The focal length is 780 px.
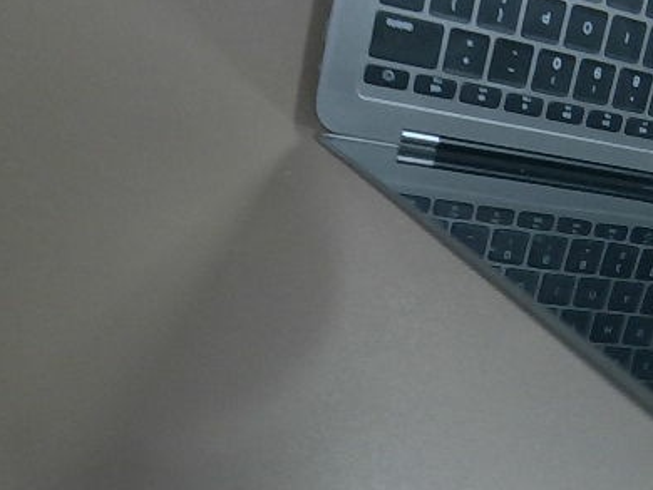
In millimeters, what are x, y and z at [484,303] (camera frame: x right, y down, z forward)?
(65, 24, 318)

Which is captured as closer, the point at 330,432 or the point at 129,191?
the point at 129,191

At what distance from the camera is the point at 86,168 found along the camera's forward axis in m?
0.262

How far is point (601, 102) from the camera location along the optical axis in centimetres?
29.9

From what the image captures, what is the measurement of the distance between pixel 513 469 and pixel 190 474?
142mm

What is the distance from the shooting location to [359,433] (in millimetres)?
316

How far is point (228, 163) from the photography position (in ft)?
0.899

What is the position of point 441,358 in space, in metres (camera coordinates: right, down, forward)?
(0.047, 0.047, 0.318)

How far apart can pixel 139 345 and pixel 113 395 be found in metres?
0.020

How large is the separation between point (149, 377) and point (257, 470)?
5.8 centimetres

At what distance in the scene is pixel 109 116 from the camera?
0.853ft

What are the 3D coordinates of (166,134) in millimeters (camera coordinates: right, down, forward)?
(-53, -37, 266)

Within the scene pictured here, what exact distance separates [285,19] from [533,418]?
20.0cm

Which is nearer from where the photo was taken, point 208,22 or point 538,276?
point 538,276

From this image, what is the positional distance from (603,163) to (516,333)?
0.080 meters

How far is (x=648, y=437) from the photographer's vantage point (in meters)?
0.362

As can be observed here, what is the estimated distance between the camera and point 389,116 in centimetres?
27.7

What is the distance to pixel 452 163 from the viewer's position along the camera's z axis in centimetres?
28.7

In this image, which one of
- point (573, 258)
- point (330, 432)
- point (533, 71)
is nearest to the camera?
point (573, 258)

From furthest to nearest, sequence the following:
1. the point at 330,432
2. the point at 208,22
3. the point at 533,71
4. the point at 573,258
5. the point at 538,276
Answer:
the point at 330,432 → the point at 533,71 → the point at 208,22 → the point at 573,258 → the point at 538,276

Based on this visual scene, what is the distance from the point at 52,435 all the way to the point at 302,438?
0.296 feet

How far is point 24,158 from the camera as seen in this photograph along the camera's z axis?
0.256 m

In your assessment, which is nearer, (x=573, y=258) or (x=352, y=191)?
(x=573, y=258)
